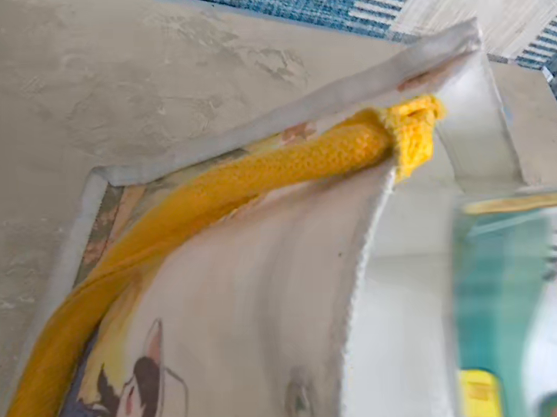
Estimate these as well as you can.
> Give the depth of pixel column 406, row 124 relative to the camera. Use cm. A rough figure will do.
It's 12 cm away.
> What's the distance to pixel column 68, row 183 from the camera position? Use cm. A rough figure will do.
Around 39 cm.
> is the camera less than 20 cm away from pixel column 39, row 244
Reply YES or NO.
NO
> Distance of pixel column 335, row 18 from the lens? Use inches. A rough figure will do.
I'd estimate 25 in.
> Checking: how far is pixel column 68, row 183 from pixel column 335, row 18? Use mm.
Roughly 377 mm in a straight line.
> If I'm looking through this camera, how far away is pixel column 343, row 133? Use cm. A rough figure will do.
I'd say 12 cm.
